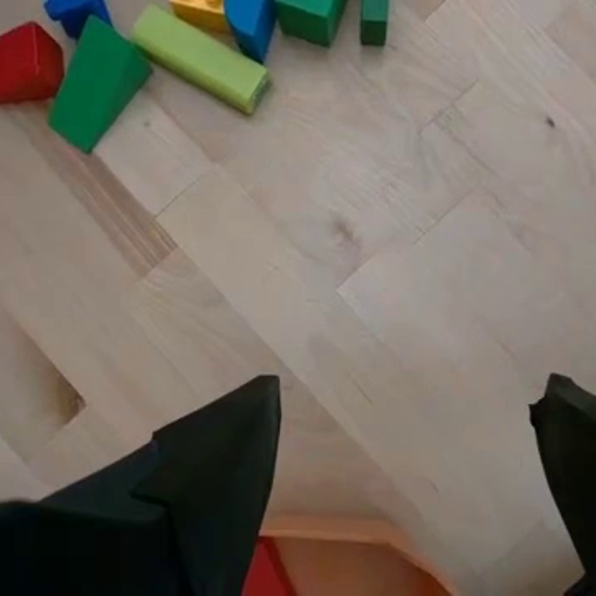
> Sweeping across the picture rightward, which of the long green block @ (173, 42) or the red block @ (12, 68) gets touched first?
The red block.
> Excluding the object nearer the right edge of the view, which one remains, the long blue block @ (254, 24) or the red block @ (12, 68)?
The red block.
> Turned upside down, would this picture show the long blue block @ (254, 24) on the gripper's right?
Yes.
